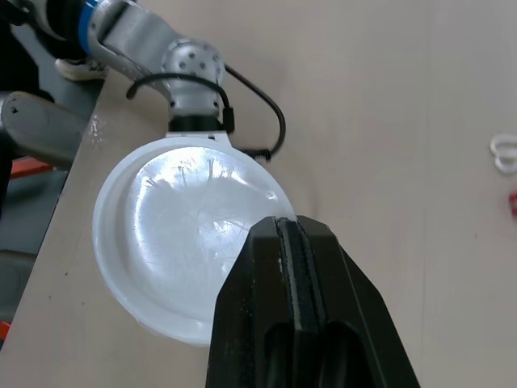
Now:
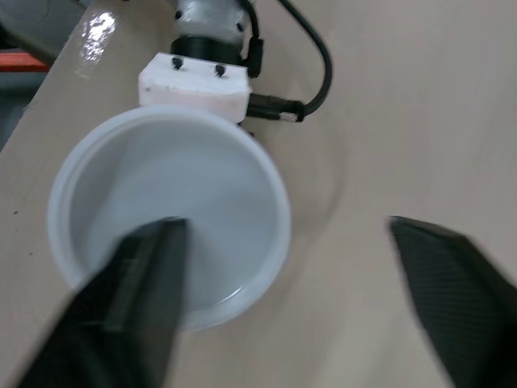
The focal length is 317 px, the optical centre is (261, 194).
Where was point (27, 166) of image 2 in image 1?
[69, 236]
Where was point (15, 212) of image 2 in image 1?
[66, 274]
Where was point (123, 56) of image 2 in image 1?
[126, 142]
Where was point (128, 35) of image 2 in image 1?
[128, 126]
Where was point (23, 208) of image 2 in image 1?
[72, 269]
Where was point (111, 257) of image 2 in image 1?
on the gripper
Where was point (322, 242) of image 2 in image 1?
hidden
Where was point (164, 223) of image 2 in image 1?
on the gripper
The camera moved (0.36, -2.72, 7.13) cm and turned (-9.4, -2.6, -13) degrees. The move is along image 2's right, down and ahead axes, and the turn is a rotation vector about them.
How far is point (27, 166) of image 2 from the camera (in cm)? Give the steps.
In image 1: (69, 236)
Lens distortion: small
Without the rotation = (69, 236) rotated by (9.4, 2.6, 13) degrees = (89, 142)
Disparity in x = 89 − 27 = 62 px
Pixels from centre = 89 − 261 = -172 px
Depth = (focal length × move right − pixels from centre × move ahead) / disparity = (317 × 0.36 − (-172) × 7.13) / 62 = (114.12 − (-1226.36)) / 62 = 1340.48 / 62 = 21.6 cm
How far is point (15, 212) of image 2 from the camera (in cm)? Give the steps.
In image 1: (66, 274)
Lens distortion: small
Without the rotation = (66, 274) rotated by (9.4, 2.6, 13) degrees = (82, 178)
Disparity in x = 82 − 15 = 67 px
Pixels from centre = 82 − 261 = -179 px
Depth = (focal length × move right − pixels from centre × move ahead) / disparity = (317 × 0.36 − (-179) × 7.13) / 67 = (114.12 − (-1276.27)) / 67 = 1390.39 / 67 = 20.8 cm
